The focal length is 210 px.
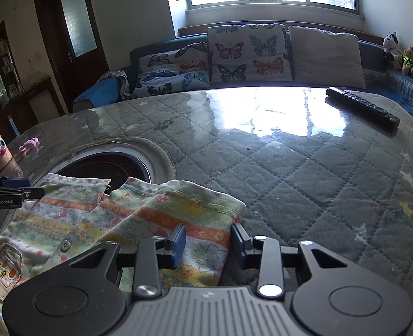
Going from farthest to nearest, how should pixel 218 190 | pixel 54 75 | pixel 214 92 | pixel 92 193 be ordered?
1. pixel 54 75
2. pixel 214 92
3. pixel 92 193
4. pixel 218 190

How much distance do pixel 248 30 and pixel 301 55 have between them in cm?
44.1

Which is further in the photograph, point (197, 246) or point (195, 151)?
point (195, 151)

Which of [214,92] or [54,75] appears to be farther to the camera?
[54,75]

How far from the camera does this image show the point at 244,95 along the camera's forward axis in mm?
400

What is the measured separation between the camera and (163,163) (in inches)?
10.51

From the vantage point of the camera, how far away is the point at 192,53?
1.499 meters

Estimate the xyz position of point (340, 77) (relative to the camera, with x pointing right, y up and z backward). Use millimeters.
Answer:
(1001, 691, -1247)

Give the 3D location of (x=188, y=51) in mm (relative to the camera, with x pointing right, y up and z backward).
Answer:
(-144, 930, -1497)

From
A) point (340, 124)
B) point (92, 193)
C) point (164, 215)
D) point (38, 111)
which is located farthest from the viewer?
point (38, 111)

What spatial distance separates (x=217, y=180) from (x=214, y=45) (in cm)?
153.9

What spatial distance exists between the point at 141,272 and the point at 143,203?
0.154m

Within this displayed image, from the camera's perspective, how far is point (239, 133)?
29.3cm

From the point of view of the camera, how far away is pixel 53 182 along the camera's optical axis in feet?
0.906

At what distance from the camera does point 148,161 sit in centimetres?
27.8

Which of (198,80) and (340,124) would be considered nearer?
(340,124)

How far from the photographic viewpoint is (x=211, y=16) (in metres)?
1.900

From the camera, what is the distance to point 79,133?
40.6 centimetres

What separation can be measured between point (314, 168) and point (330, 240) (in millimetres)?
95

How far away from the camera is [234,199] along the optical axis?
0.611ft

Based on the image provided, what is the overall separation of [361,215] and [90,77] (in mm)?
2830

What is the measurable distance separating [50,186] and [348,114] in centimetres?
51.4

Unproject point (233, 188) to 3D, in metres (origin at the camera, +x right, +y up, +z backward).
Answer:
(0.028, -0.021, -0.216)
